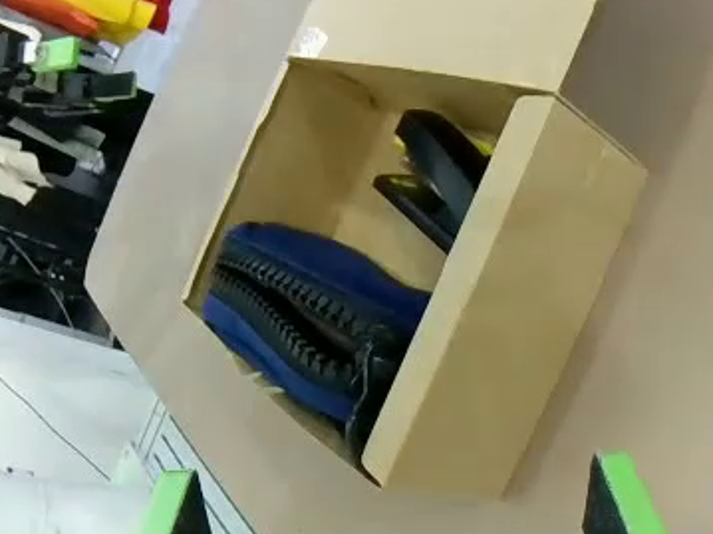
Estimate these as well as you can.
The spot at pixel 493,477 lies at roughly 33.7 cm from the camera.
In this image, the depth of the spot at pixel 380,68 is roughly 39.6 cm.
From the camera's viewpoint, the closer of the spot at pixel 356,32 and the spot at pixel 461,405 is the spot at pixel 461,405.
